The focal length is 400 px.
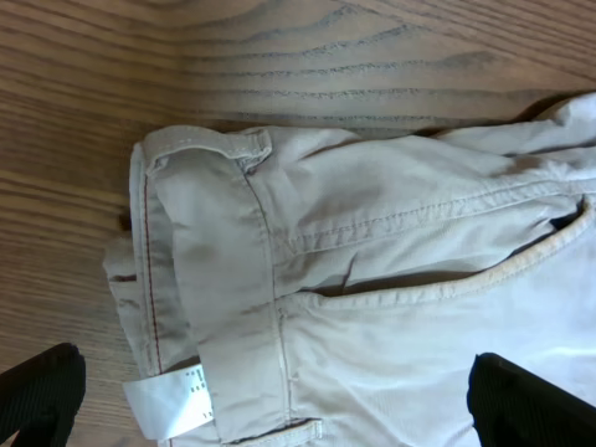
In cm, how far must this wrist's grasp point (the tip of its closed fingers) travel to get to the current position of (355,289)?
13.4

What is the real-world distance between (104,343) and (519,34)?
297 mm

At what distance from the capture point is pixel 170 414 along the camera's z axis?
0.204 metres

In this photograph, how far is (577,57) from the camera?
234 millimetres

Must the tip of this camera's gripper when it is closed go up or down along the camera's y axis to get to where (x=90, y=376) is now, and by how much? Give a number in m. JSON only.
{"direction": "down", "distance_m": 0.061}

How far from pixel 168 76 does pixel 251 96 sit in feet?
0.142

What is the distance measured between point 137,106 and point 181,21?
4.7cm

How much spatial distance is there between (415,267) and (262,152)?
10.6cm

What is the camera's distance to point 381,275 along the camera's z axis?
22.4 centimetres

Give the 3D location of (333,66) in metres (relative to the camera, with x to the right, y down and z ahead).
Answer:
(0.018, -0.083, 0.214)

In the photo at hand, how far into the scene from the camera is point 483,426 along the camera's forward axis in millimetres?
91

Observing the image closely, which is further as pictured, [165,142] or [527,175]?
[527,175]

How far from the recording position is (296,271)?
0.696ft

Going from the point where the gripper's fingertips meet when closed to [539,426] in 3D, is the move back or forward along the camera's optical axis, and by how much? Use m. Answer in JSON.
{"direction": "back", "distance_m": 0.022}

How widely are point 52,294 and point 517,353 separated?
28.8 centimetres

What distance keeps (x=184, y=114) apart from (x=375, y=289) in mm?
140

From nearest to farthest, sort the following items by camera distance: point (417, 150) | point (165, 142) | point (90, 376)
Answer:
point (165, 142) < point (417, 150) < point (90, 376)

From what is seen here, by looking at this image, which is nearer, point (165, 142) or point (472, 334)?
point (165, 142)

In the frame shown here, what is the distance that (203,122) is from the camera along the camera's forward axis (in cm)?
21.1

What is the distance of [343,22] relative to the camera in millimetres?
209

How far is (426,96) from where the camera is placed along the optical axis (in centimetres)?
22.7

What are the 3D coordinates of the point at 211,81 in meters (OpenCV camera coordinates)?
(-0.045, -0.073, 0.206)

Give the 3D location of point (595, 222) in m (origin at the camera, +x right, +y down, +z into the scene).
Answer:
(0.182, 0.000, 0.253)

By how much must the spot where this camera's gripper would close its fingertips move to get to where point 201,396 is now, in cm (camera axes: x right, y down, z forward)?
(-4.5, 5.6, 11.2)

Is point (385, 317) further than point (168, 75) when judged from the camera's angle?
Yes

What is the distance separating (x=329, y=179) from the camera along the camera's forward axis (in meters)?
0.213

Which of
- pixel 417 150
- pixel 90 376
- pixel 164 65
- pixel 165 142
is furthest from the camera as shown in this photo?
pixel 90 376
